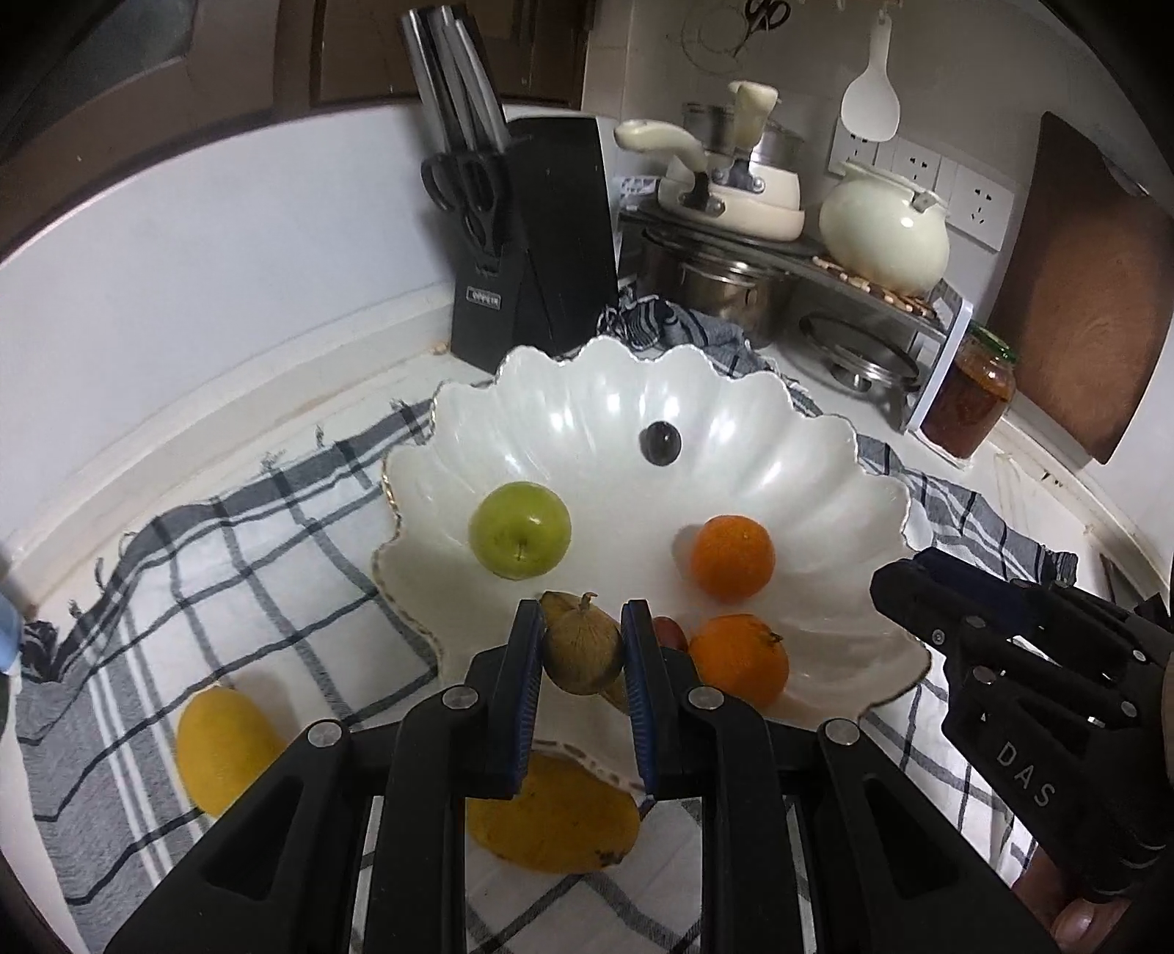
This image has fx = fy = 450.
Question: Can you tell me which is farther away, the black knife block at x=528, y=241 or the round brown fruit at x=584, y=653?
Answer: It would be the black knife block.

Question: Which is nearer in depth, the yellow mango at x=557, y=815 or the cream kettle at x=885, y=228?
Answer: Closer: the yellow mango

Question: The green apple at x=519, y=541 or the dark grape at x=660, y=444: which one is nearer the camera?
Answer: The green apple, I think.

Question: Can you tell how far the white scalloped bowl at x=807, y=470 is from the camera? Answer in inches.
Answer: That's 11.0 in.

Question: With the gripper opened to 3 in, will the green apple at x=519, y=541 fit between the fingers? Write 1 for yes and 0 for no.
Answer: 1

